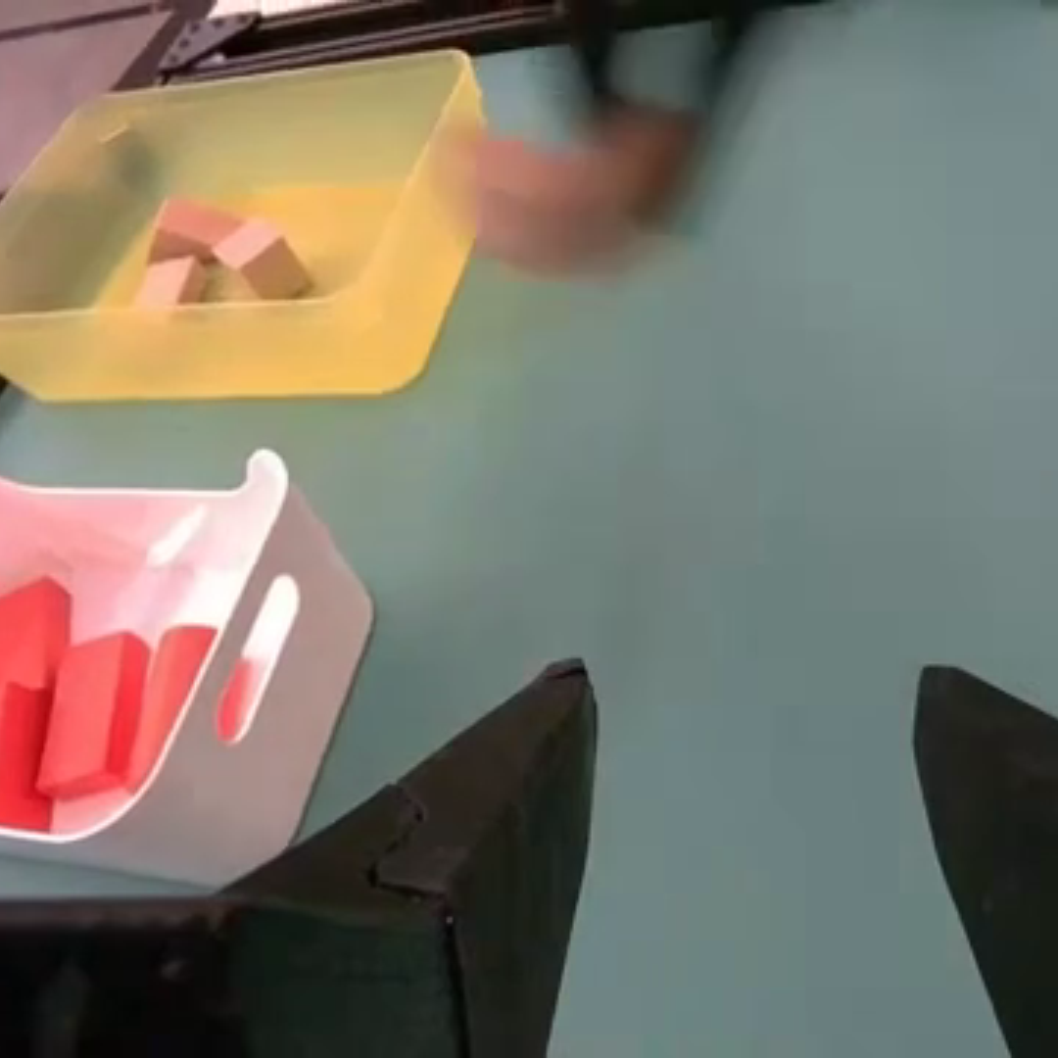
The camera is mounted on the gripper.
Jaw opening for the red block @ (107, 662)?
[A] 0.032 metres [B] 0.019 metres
[A] 0.032 metres

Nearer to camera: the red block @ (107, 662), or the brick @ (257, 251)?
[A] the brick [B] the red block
[B] the red block

